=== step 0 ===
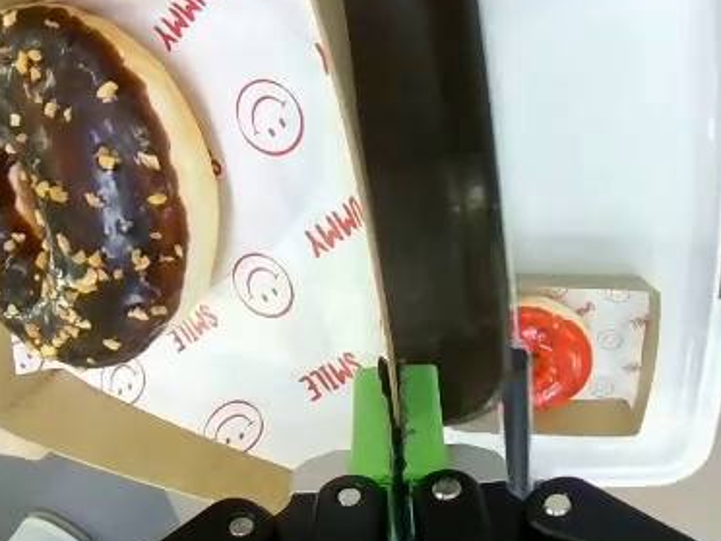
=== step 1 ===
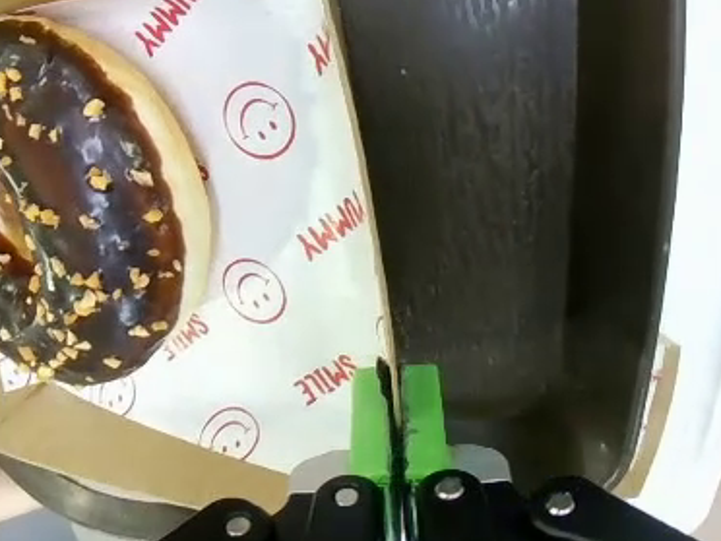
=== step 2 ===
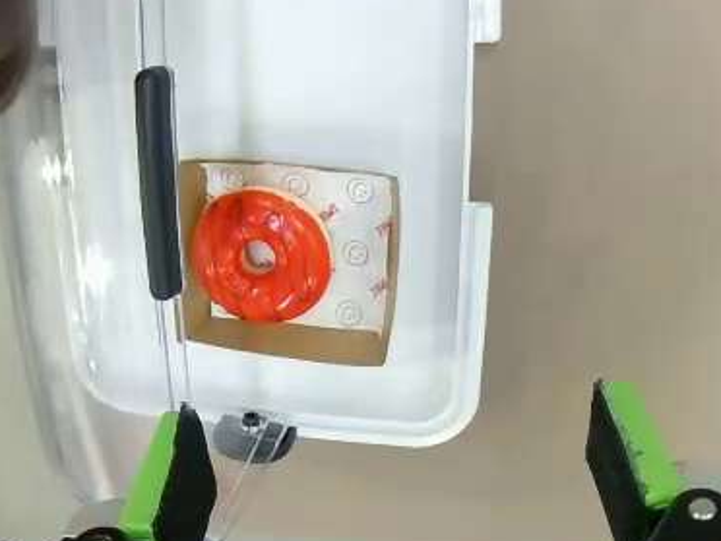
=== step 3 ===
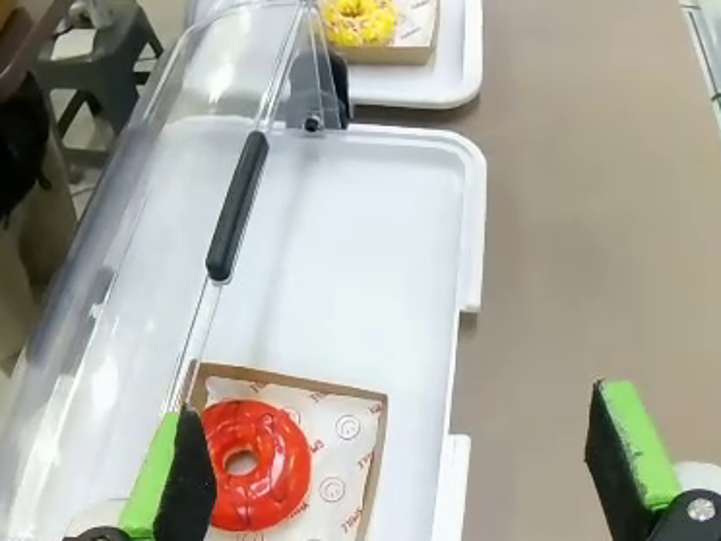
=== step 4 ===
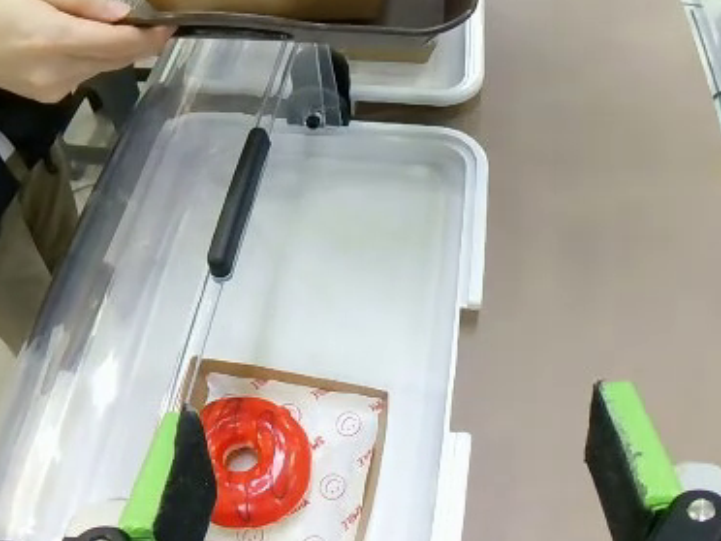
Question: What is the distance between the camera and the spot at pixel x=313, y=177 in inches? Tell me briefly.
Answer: 24.1 in, roughly.

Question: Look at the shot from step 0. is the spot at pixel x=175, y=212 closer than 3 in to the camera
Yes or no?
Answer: No

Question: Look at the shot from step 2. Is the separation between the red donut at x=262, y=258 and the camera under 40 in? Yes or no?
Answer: Yes

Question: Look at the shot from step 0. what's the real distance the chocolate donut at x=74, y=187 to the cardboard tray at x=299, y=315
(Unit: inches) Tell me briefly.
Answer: ~2.3 in

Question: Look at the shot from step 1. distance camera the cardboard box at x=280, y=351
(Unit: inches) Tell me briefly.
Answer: Around 6.5 in.

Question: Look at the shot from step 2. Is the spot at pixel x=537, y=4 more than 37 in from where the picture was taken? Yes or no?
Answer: No

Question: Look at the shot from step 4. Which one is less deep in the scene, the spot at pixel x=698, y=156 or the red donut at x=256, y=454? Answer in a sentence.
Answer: The red donut at x=256, y=454 is closest.

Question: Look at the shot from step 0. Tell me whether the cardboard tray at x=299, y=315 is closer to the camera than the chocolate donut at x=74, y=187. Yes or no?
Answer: No

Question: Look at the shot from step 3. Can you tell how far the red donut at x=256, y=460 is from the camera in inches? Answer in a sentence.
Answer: The depth is 17.7 in.

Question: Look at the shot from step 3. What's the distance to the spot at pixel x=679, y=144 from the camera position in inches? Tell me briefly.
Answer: About 24.9 in from the camera.

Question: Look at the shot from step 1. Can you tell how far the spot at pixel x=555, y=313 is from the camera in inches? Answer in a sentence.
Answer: The camera is 6.7 in from the spot at pixel x=555, y=313.

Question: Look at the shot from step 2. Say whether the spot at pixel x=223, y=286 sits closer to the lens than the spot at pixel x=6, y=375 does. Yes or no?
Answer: Yes

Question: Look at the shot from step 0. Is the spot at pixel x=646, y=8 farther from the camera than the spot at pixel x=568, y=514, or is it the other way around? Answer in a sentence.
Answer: That's the spot at pixel x=646, y=8.

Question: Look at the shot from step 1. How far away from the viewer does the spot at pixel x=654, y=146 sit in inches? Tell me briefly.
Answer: Somewhere near 5.1 in.

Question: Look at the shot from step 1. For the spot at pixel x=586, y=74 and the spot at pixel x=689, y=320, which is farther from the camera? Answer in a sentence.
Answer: That's the spot at pixel x=689, y=320.

